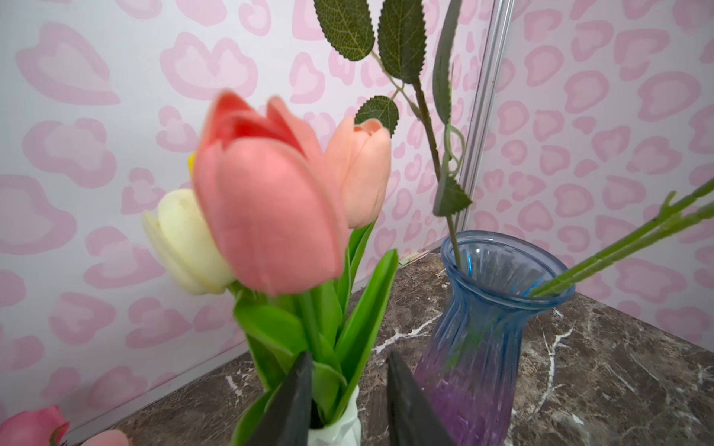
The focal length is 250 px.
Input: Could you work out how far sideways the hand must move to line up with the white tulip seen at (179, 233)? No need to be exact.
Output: I'd say 2 inches to the left.
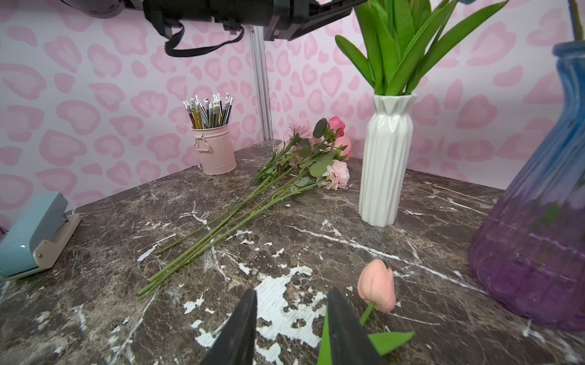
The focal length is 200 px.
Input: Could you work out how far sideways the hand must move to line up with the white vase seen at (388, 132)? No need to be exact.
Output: I'd say 5 inches to the right.
